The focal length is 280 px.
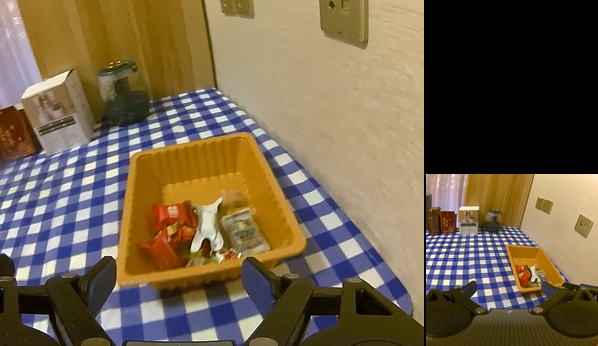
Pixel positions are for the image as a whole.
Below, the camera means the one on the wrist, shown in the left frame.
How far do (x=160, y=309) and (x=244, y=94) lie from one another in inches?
21.48

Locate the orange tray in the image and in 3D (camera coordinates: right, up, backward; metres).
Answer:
(279,192), at (0.089, -0.025, -0.368)

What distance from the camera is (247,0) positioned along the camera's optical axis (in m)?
0.494

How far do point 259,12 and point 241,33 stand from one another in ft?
0.389

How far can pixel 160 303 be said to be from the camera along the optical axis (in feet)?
1.062

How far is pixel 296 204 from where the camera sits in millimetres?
438

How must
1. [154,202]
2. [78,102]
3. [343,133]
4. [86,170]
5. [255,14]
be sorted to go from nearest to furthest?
1. [343,133]
2. [154,202]
3. [255,14]
4. [86,170]
5. [78,102]

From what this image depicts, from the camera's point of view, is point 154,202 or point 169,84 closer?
point 154,202

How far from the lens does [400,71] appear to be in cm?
24.0

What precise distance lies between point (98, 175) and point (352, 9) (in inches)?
21.67

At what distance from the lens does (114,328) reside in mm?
297

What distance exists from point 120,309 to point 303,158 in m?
0.392

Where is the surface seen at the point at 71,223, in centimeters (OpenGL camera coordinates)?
(-25.0, -8.8, -46.5)

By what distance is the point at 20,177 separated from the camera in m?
0.622

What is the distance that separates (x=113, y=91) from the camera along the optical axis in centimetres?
67.7

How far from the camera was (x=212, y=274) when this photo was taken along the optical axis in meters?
0.285

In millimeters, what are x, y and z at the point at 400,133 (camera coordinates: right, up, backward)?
(212, 47, -269)

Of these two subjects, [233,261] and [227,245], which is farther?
[227,245]
